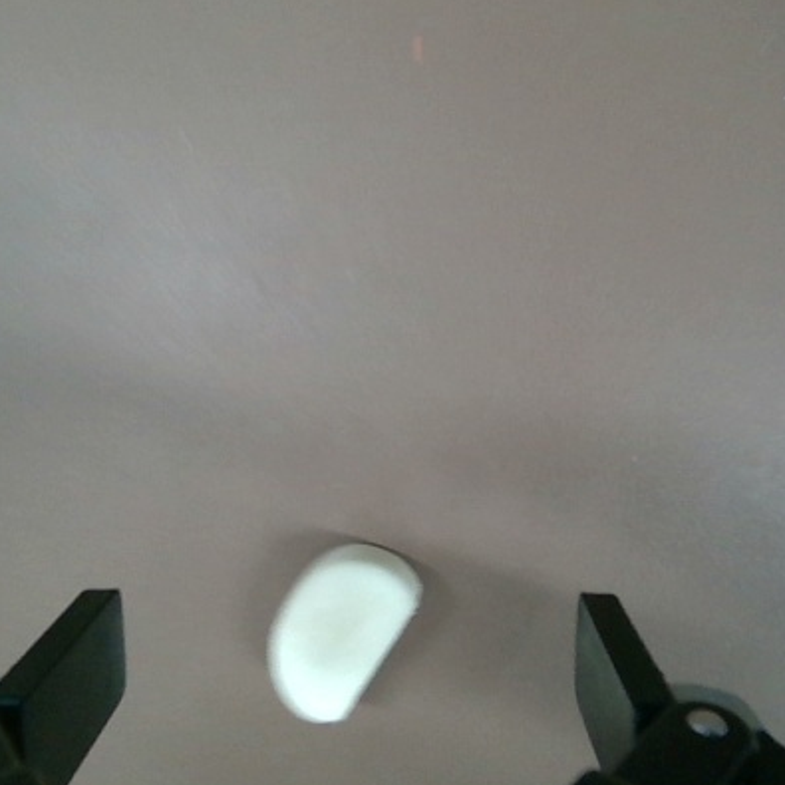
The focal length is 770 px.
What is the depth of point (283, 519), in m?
0.312
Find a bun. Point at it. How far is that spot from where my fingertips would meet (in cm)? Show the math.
Where the fingertips would meet: at (349, 637), depth ≈ 16.4 cm
Bun: at (344, 630), depth ≈ 28.0 cm
Forward = object depth - fingertip depth = 28.0 - 16.4 = 11.6 cm
Right of the fingertips ≈ -0.9 cm
Down from the fingertips ≈ 4.2 cm
Straight-line distance = √(forward² + right² + down²) = √(11.6² + (-0.9)² + 4.2²) = 12.4 cm
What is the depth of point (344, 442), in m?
0.311
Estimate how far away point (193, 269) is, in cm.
31.3
